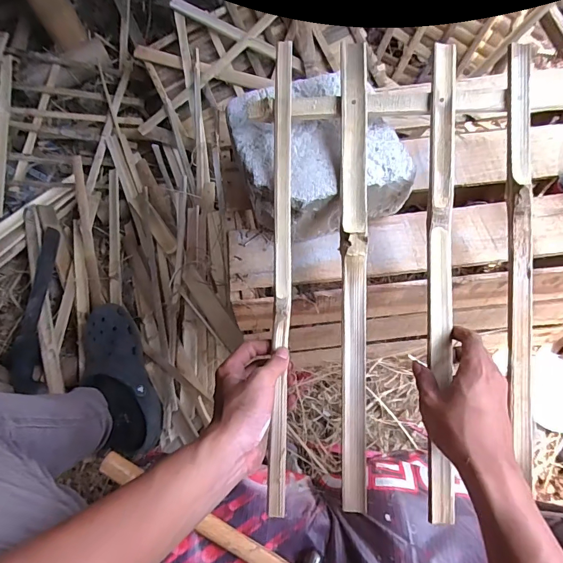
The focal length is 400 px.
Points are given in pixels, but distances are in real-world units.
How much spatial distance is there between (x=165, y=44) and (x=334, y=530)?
1.109 meters

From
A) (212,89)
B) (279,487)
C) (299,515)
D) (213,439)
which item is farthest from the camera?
(212,89)

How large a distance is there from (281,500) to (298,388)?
347mm

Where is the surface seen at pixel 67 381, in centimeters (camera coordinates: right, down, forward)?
(-40.9, 19.1, 76.6)

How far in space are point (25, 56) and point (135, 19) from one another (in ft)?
1.125

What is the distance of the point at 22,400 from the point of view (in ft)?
1.459

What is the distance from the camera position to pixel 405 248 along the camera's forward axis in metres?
0.521

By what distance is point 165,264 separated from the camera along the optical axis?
875mm

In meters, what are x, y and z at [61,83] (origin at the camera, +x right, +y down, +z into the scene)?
(-0.628, -0.564, 1.144)

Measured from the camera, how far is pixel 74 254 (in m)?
0.891

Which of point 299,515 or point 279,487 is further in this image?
point 299,515

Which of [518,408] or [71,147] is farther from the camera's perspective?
[71,147]

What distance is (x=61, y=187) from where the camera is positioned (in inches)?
40.13

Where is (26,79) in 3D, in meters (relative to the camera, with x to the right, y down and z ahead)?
(-0.717, -0.569, 1.128)

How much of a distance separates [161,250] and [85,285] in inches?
6.99

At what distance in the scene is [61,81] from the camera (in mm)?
1142

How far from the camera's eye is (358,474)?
16.26 inches

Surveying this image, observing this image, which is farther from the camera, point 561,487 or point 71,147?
point 71,147

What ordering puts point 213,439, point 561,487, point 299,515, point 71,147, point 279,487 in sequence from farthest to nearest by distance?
point 71,147
point 561,487
point 299,515
point 279,487
point 213,439

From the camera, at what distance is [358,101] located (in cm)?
46.0

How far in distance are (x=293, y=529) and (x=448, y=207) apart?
0.398 metres

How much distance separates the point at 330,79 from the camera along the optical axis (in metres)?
0.529

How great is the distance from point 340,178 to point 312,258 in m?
0.110
